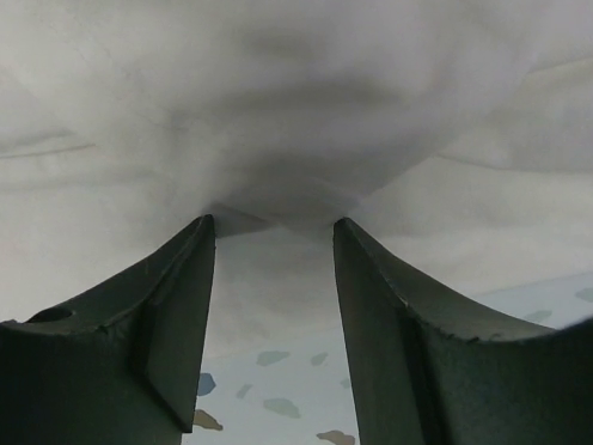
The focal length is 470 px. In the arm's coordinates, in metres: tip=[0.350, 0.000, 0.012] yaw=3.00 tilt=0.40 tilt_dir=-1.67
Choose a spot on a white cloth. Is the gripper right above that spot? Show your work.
White cloth: at (126, 58)
Spot straight below the gripper: (273, 222)
Gap right in the image ≈ -0.039 m
Gap up in the image ≈ 0.054 m
Image right, in the arm's axes = (cos(yaw), sin(yaw)) = (cos(3.00), sin(3.00)) = (-0.990, 0.141)
Image up, in the arm's axes = (-sin(yaw), cos(yaw)) = (-0.141, -0.990)
Move = gap right * image right + gap up * image up = -0.039 * (-0.990, 0.141) + 0.054 * (-0.141, -0.990) = (0.031, -0.059) m
Goal = tip + move = (0.350, 0.000) + (0.031, -0.059) = (0.381, -0.059) m
Distance to move = sqrt(0.031^2 + (-0.059)^2) = 0.067 m
Lined up (within 0.02 m)? 0.067 >= 0.02, so no
